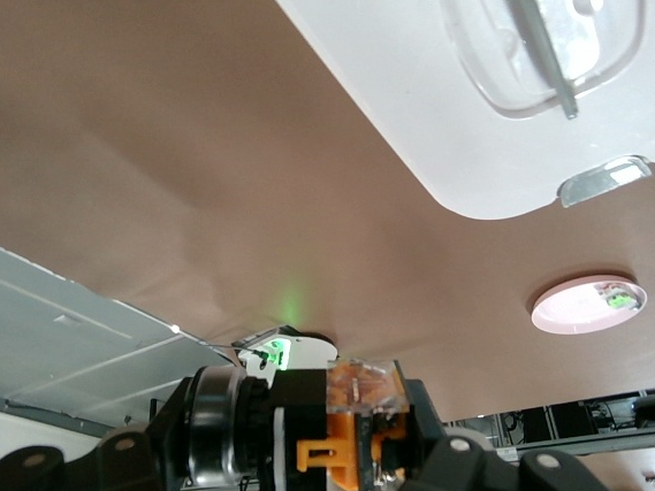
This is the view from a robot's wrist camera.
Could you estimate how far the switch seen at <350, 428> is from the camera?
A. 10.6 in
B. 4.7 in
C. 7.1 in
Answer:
B
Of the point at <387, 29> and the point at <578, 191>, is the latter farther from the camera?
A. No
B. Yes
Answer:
B
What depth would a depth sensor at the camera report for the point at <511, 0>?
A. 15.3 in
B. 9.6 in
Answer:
B
